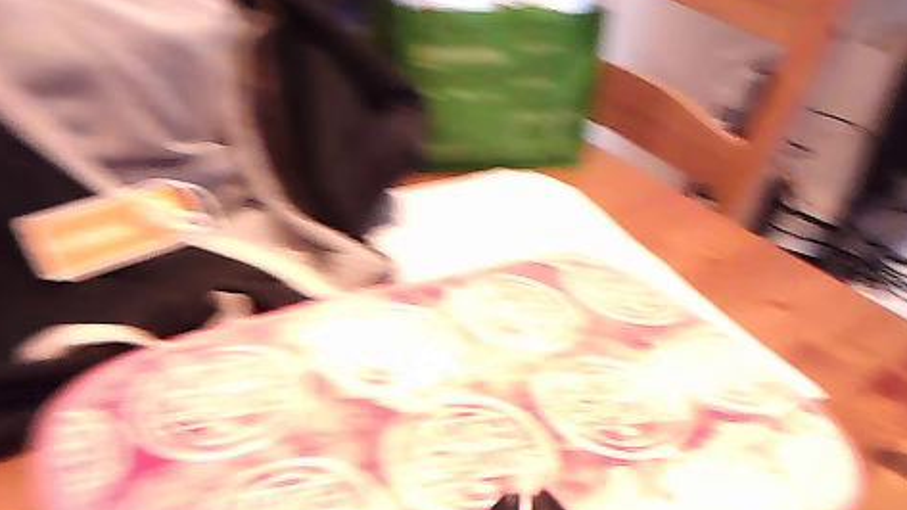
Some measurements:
Work out how long the orange tag is.
=> Roughly 4.0 inches
For my lab report, what is the width of the orange tag?
=> Roughly 1.6 inches
